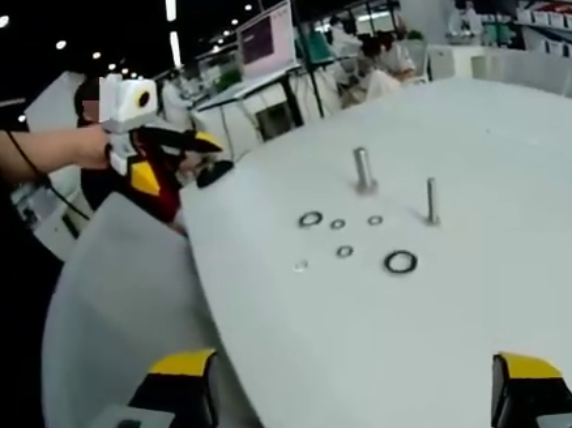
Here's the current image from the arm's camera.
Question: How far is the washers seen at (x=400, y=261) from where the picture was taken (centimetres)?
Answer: 26.1 cm

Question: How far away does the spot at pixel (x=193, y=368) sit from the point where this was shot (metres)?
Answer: 0.088 m

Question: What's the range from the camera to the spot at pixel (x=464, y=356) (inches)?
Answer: 6.1 in

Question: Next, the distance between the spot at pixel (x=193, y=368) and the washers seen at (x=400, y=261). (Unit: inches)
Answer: 9.1 in

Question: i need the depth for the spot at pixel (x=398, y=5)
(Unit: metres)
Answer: 2.990 m

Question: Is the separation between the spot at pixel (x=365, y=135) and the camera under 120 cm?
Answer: yes

